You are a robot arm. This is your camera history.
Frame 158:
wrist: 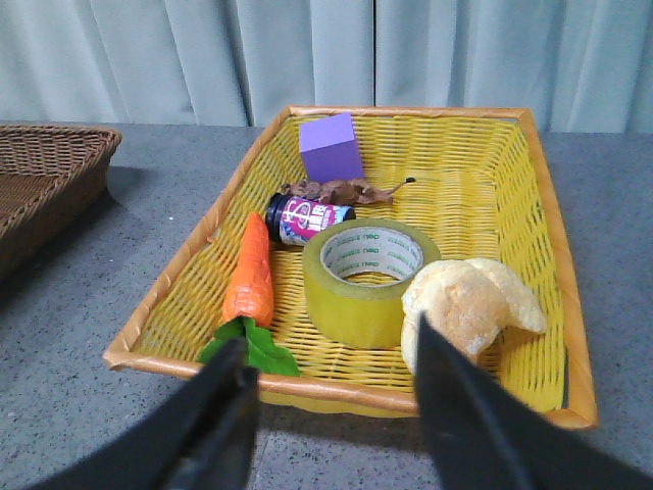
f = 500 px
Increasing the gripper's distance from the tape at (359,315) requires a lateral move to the left.
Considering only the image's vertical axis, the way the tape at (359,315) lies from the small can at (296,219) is down.
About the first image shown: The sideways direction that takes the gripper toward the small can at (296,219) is left.
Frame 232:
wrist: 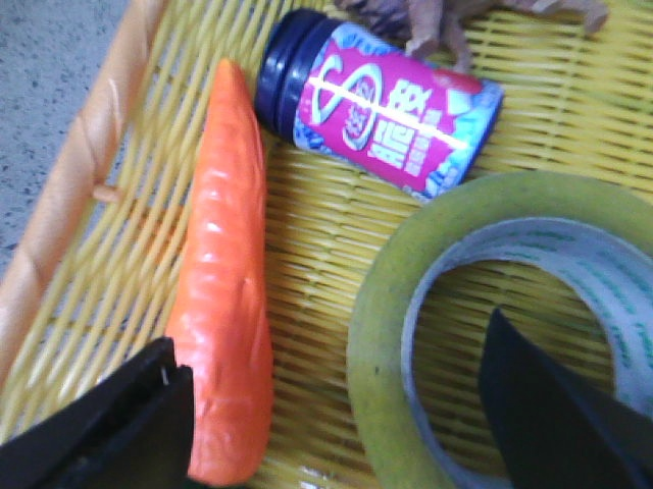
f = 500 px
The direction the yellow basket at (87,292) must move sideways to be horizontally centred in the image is right.
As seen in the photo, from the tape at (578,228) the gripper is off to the left.
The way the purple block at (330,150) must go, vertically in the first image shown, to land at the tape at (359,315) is down.
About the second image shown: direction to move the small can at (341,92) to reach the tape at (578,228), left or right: right
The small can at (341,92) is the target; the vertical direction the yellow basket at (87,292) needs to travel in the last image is up.
